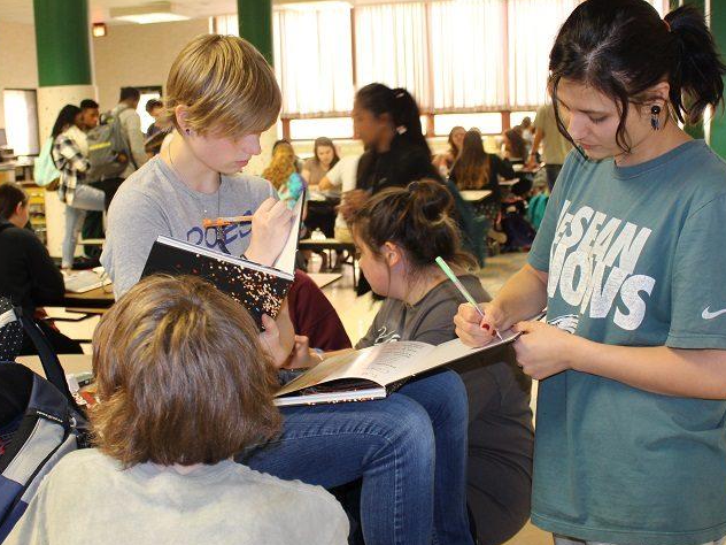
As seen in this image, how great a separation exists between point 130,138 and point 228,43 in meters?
7.06

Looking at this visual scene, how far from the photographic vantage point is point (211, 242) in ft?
6.49

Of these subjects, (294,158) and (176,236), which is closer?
(176,236)

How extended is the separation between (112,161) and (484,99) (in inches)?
379

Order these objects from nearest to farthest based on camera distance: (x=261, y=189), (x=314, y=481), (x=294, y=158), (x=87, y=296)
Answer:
(x=314, y=481) → (x=261, y=189) → (x=87, y=296) → (x=294, y=158)

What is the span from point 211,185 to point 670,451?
1084 mm

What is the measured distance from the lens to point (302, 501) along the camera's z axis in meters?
1.18

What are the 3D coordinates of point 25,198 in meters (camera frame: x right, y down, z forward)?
(-1.72, -0.38, 4.83)

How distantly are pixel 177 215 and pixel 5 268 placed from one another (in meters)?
2.46

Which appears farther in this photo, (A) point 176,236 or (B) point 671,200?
(A) point 176,236

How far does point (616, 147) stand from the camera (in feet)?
4.68

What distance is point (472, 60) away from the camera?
1686 centimetres

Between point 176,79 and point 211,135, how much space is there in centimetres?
13

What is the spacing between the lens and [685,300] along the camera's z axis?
4.40 ft

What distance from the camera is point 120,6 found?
1593 centimetres

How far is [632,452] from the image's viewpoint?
1.42m

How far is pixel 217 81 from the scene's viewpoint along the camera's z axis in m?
1.80

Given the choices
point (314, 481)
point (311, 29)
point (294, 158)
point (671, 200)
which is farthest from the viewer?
point (311, 29)

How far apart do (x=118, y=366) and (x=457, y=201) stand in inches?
108

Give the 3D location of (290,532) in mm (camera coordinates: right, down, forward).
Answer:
(-89, 317, 1154)

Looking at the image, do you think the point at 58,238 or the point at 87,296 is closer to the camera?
the point at 87,296

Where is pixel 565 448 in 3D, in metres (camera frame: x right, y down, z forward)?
(0.33, 0.29, 1.55)

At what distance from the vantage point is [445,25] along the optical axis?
1692 centimetres
